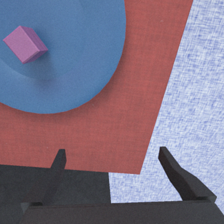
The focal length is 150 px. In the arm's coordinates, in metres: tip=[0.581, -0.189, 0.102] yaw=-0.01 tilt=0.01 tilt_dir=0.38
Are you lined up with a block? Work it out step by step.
Block: pixel (25, 44)
Spot straight below the gripper: (108, 122)
Gap right in the picture ≈ -0.082 m
Gap up in the picture ≈ 0.105 m
Picture right, in the arm's axes = (cos(yaw), sin(yaw)) = (cos(-0.01), sin(-0.01)) = (1.000, -0.010)
Picture up, in the arm's axes = (-sin(yaw), cos(yaw)) = (0.010, 1.000)
Move = gap right · picture right + gap up · picture up = -0.082 · (1.000, -0.010) + 0.105 · (0.010, 1.000) = (-0.081, 0.106) m
New position = tip + move = (0.581, -0.189) + (-0.081, 0.106) = (0.500, -0.083) m
Length of the move = √((-0.081)² + 0.106²) = 0.133 m
Lined up (within 0.02 m)? 0.133 ≥ 0.02, so no
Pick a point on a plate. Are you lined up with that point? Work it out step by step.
Plate: pixel (56, 73)
Spot straight below the gripper: (108, 122)
Gap right in the picture ≈ -0.065 m
Gap up in the picture ≈ 0.072 m
Picture right, in the arm's axes = (cos(yaw), sin(yaw)) = (cos(-0.01), sin(-0.01)) = (1.000, -0.010)
Picture up, in the arm's axes = (-sin(yaw), cos(yaw)) = (0.010, 1.000)
Move = gap right · picture right + gap up · picture up = -0.065 · (1.000, -0.010) + 0.072 · (0.010, 1.000) = (-0.064, 0.073) m
New position = tip + move = (0.581, -0.189) + (-0.064, 0.073) = (0.517, -0.116) m
Length of the move = √((-0.064)² + 0.073²) = 0.097 m
Lined up (within 0.02 m)? 0.097 ≥ 0.02, so no
